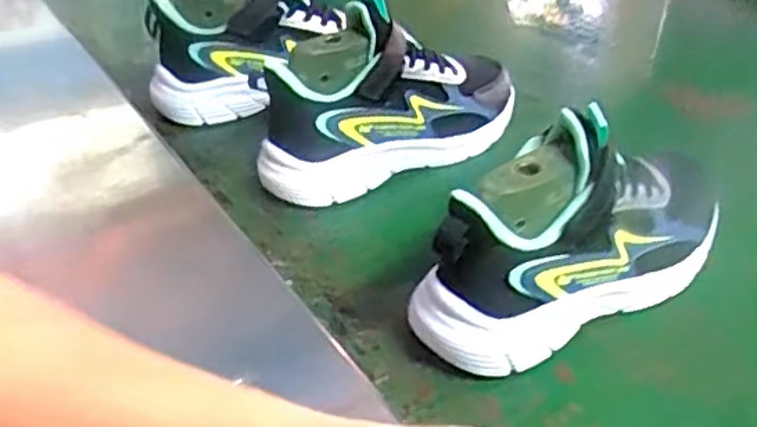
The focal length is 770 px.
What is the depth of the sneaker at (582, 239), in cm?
47.6
